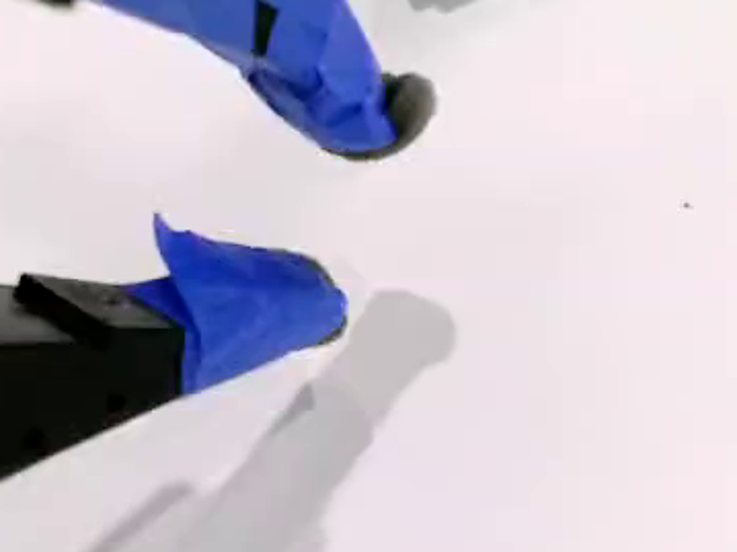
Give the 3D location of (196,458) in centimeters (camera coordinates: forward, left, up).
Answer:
(14.4, 3.1, -3.3)

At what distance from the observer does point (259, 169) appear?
0.19 m

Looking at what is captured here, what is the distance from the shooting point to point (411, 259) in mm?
154

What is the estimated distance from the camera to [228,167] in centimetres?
19.3

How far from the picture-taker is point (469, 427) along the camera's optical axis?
128 mm

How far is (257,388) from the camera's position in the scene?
149 millimetres

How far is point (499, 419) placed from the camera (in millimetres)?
127

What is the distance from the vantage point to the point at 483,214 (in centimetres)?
15.3

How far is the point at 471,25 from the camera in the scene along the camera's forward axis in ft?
0.63

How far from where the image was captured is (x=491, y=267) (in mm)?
144
